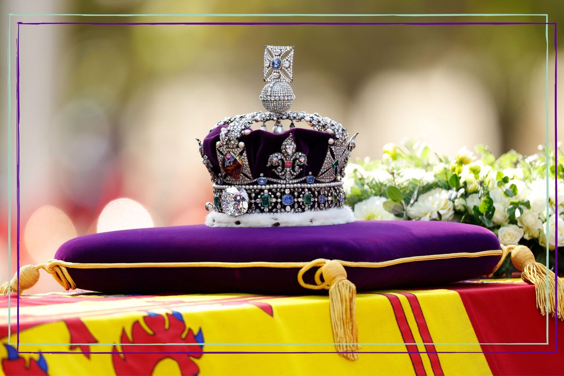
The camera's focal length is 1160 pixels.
Tell me which of the diamond encrusted orb at column 277, row 97 and the gold tassel at column 342, row 309 is more distant from the lens.
A: the gold tassel B: the diamond encrusted orb
B: the diamond encrusted orb
What's the depth to the imperial state crown at column 277, row 157?
A: 1.0 meters B: 1.4 meters C: 2.0 meters
C: 2.0 meters
Check: the fleur-de-lis ornament at column 287, row 160 nearer than 3.4 meters to camera?
A: Yes B: No
A: Yes
What's the depth to pixel column 247, row 258?
A: 1.8 meters B: 3.0 meters C: 1.2 meters
A: 1.8 meters
Could you estimate how far pixel column 217, row 275 is from the camera?
A: 0.9 meters B: 1.9 meters
B: 1.9 meters
How do pixel column 464, row 192 and pixel column 230, row 155 compare, which is closer to the camera?
A: pixel column 230, row 155 B: pixel column 464, row 192
A: pixel column 230, row 155
Calculate the distance from the fleur-de-lis ornament at column 287, row 160 to pixel column 230, row 155.
A: 0.3 meters B: 0.1 meters C: 0.5 meters D: 0.2 meters
B: 0.1 meters
